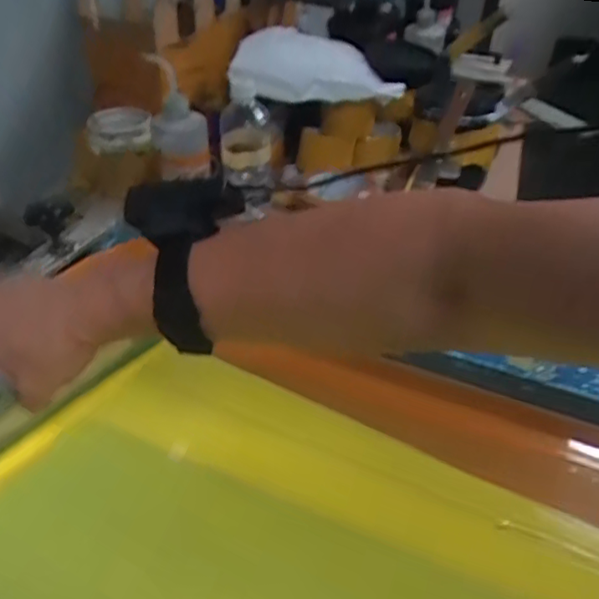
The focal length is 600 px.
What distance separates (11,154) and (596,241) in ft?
4.07

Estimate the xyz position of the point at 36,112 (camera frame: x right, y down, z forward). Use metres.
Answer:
(-0.523, -0.372, 1.183)

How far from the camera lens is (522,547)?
1.388ft

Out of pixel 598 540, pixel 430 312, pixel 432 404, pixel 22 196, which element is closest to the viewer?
pixel 430 312

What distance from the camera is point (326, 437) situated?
49.0cm

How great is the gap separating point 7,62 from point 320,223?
1.08 m

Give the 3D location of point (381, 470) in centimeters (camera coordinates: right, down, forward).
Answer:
(6.5, 13.4, 46.8)

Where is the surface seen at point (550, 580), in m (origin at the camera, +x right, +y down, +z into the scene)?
(0.173, 0.194, 0.411)

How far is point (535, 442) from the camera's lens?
49.0 cm

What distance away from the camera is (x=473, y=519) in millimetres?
438

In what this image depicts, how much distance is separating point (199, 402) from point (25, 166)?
94.6 cm

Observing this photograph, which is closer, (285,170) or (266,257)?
(266,257)

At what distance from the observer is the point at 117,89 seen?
0.84 m

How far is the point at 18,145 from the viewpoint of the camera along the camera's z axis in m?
1.25

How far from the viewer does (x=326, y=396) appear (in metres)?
0.52

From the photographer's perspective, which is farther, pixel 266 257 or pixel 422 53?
pixel 422 53

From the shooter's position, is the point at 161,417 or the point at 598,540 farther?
the point at 161,417

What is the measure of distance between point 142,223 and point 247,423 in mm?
211

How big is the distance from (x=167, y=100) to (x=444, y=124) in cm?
35.9

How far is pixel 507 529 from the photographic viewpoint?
1.412 ft

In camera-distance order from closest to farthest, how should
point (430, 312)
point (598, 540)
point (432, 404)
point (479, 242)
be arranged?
point (479, 242) → point (430, 312) → point (598, 540) → point (432, 404)

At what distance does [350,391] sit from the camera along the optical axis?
20.00 inches

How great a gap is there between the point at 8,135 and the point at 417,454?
111.1cm
